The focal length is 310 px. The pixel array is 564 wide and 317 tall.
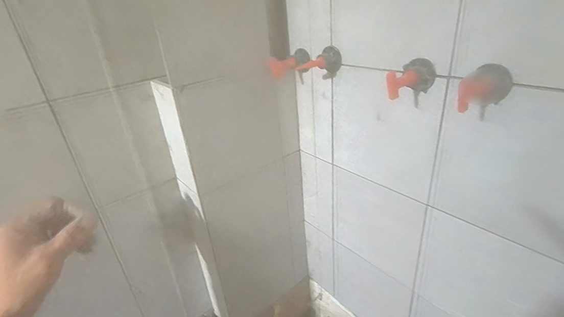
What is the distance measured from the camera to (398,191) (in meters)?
0.397

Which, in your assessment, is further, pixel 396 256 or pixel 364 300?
pixel 364 300

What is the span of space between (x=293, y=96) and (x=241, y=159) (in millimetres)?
122

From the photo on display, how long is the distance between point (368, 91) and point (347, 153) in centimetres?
10.1

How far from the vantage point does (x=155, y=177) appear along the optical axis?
45.3cm

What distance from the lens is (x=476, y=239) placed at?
0.338 meters

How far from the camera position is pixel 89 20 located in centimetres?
35.2

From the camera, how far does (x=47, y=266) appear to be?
0.984ft

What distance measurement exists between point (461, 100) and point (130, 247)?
1.534 feet

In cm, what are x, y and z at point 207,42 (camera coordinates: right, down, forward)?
(-8.9, -13.7, 36.4)

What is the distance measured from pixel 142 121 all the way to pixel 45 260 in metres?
0.194

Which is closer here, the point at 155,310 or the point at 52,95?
the point at 52,95

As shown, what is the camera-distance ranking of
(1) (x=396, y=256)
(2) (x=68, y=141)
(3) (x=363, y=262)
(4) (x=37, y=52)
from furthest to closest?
(3) (x=363, y=262)
(1) (x=396, y=256)
(2) (x=68, y=141)
(4) (x=37, y=52)

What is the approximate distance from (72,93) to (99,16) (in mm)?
94

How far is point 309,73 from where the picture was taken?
17.26 inches

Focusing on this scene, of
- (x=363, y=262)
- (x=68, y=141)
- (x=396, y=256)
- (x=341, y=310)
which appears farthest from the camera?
(x=341, y=310)

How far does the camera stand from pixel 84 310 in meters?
0.447

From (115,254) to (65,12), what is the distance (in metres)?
0.321

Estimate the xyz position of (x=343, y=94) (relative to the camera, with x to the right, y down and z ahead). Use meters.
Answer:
(0.080, -0.084, 0.406)

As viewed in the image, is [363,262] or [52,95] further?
[363,262]

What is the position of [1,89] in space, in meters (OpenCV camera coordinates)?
(-0.290, -0.072, 0.319)

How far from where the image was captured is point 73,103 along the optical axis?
0.362m

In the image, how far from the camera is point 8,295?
0.930 ft
